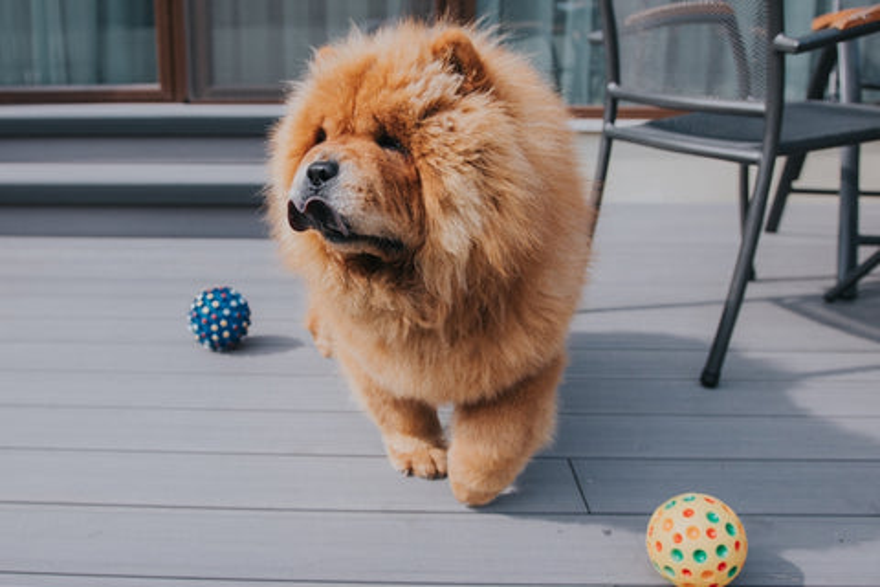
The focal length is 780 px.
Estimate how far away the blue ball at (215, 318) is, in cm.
193.5
